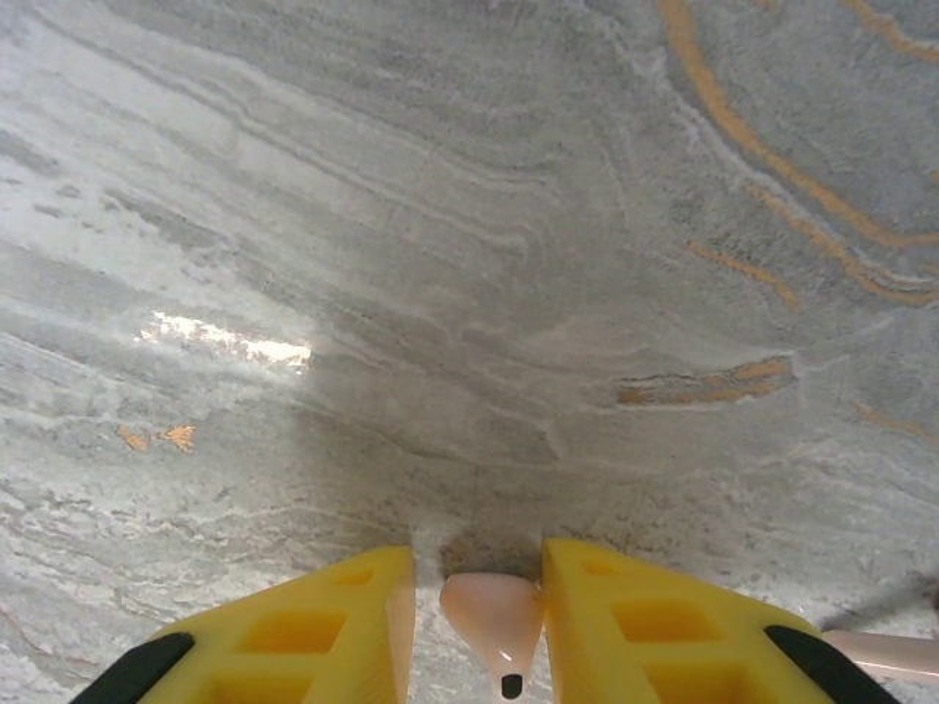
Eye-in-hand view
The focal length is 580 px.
Question: lateral delta fingertips to the pale pink strip
Reply in plain English.
Answer: The side-to-side move that centers the gripper on the pale pink strip is 65 mm right.

Question: Distance, please: fingertips to the small pink earbud. Reply in plain English.
Answer: From the end effector fingertips to the small pink earbud it is 7 mm.

Question: What depth would a depth sensor at the camera report for the pale pink strip? Reply in plain English.
Answer: The range from the camera to the pale pink strip is 92 mm.

